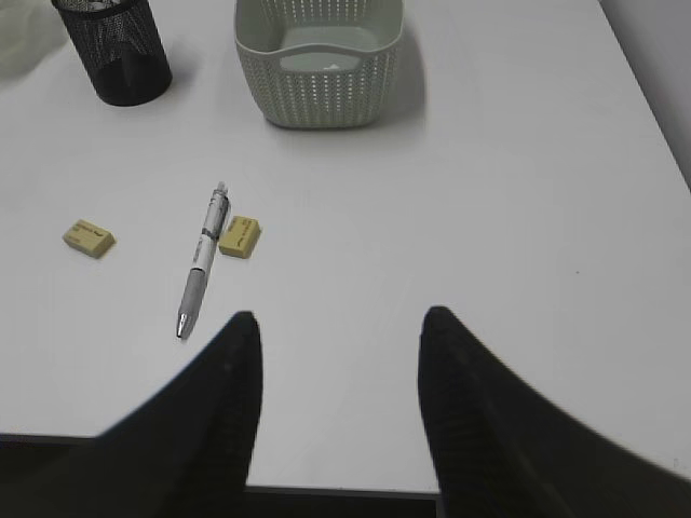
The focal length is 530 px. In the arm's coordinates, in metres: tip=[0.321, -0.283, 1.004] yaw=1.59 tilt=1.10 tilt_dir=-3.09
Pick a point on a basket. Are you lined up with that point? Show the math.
Basket: pixel (317, 91)
Going straight down, the gripper lands: below the image
Error right in the image: about -0.024 m
Error up in the image: about 0.324 m
Image right, in the arm's axes = (cos(yaw), sin(yaw)) = (cos(1.59), sin(1.59)) = (-0.019, 1.000)
Image up, in the arm's axes = (-sin(yaw), cos(yaw)) = (-1.000, -0.019)
Move = error right * image right + error up * image up = -0.024 * (-0.019, 1.000) + 0.324 * (-1.000, -0.019) = (-0.324, -0.030) m
New position = tip + move = (0.321, -0.283) + (-0.324, -0.030) = (-0.003, -0.313) m
Distance to move = sqrt((-0.324)^2 + (-0.030)^2) = 0.325 m
Lined up (within 0.02 m)? 0.325 >= 0.02, so no
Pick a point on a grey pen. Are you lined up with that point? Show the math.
Grey pen: pixel (219, 205)
Going straight down, the gripper lands: below the image
Error right in the image: about -0.105 m
Error up in the image: about 0.236 m
Image right, in the arm's axes = (cos(yaw), sin(yaw)) = (cos(1.59), sin(1.59)) = (-0.019, 1.000)
Image up, in the arm's axes = (-sin(yaw), cos(yaw)) = (-1.000, -0.019)
Move = error right * image right + error up * image up = -0.105 * (-0.019, 1.000) + 0.236 * (-1.000, -0.019) = (-0.234, -0.109) m
New position = tip + move = (0.321, -0.283) + (-0.234, -0.109) = (0.087, -0.392) m
Distance to move = sqrt((-0.234)^2 + (-0.109)^2) = 0.258 m
Lined up (within 0.02 m)? 0.258 >= 0.02, so no
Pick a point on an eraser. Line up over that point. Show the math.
Eraser: pixel (87, 237)
Going straight down, the gripper lands: below the image
Error right in the image: about -0.202 m
Error up in the image: about 0.204 m
Image right, in the arm's axes = (cos(yaw), sin(yaw)) = (cos(1.59), sin(1.59)) = (-0.019, 1.000)
Image up, in the arm's axes = (-sin(yaw), cos(yaw)) = (-1.000, -0.019)
Move = error right * image right + error up * image up = -0.202 * (-0.019, 1.000) + 0.204 * (-1.000, -0.019) = (-0.200, -0.206) m
New position = tip + move = (0.321, -0.283) + (-0.200, -0.206) = (0.121, -0.489) m
Distance to move = sqrt((-0.200)^2 + (-0.206)^2) = 0.287 m
Lined up before moving (within 0.02 m)? 0.287 >= 0.02, so no
